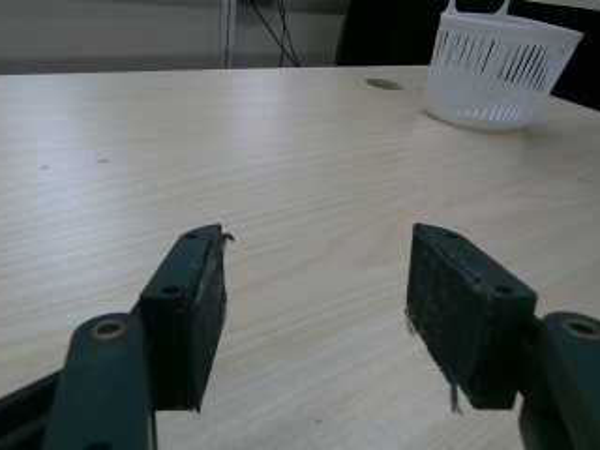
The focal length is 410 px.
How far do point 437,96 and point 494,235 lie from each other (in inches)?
8.52

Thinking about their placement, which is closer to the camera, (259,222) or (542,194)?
(259,222)

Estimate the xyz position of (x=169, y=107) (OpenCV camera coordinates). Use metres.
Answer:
(-0.114, -0.102, 0.350)

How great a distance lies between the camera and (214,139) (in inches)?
12.24

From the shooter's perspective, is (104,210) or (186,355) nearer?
(186,355)

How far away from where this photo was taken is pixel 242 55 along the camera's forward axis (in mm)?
1660

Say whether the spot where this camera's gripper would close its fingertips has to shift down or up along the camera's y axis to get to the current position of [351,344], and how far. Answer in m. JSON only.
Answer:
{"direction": "down", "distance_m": 0.041}

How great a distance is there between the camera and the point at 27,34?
125.5cm

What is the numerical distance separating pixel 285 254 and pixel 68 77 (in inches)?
12.39

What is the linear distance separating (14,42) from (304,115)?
1.342 metres

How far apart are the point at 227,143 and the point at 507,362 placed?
267 mm

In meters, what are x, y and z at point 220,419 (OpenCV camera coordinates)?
(-0.026, 0.064, 0.133)

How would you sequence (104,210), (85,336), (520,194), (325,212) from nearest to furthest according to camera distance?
(85,336) → (104,210) → (325,212) → (520,194)

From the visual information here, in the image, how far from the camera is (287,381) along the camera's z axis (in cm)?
14.9

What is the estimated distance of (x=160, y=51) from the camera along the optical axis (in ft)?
4.912

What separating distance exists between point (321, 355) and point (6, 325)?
0.393ft

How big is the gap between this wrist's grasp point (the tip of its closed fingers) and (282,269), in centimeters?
8.8

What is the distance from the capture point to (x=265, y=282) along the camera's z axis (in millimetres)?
190

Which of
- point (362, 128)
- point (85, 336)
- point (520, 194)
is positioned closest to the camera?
point (85, 336)

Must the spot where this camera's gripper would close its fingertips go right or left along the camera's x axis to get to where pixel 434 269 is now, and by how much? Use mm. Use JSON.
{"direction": "right", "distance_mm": 24}

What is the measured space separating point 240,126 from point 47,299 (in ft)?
0.716

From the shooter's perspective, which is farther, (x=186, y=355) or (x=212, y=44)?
(x=212, y=44)

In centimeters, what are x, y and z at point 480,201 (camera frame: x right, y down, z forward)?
(12.8, -1.7, 29.4)

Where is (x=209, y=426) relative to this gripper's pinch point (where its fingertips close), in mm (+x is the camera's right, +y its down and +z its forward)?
(-35, 58, 16)

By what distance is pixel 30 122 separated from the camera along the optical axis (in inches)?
11.31

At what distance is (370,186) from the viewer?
0.287 m

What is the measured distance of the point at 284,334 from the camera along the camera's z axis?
0.545ft
